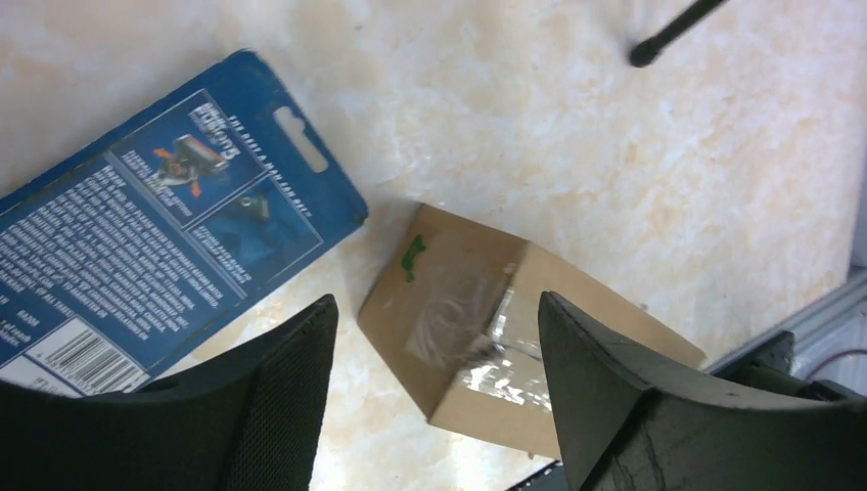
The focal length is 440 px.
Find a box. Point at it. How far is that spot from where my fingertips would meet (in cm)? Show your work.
Where the fingertips would meet: at (440, 303), depth ≈ 14.9 cm
Box: at (170, 224), depth ≈ 21.1 cm
Ahead = object depth - fingertip depth = 21.1 - 14.9 = 6.2 cm
Right of the fingertips ≈ -13.0 cm
Down from the fingertips ≈ -2.9 cm
Straight-line distance = √(ahead² + right² + down²) = √(6.2² + (-13.0)² + (-2.9)²) = 14.7 cm
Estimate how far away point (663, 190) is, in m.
0.41
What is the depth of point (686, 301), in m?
0.47
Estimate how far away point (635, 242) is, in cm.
40.8
